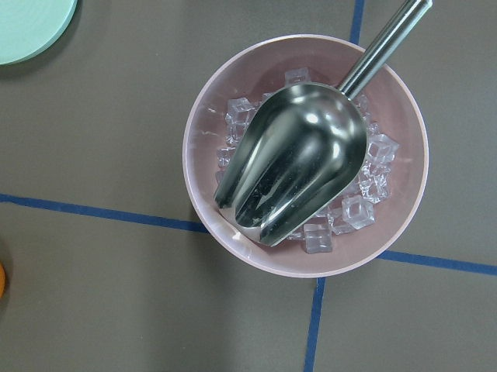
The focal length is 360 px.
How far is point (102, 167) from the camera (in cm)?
39.5
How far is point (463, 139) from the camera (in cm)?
38.8
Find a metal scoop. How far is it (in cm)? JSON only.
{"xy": [300, 153], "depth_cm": 30.4}
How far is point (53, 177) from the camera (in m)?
0.396
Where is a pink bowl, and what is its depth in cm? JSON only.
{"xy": [254, 73], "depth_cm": 33.1}
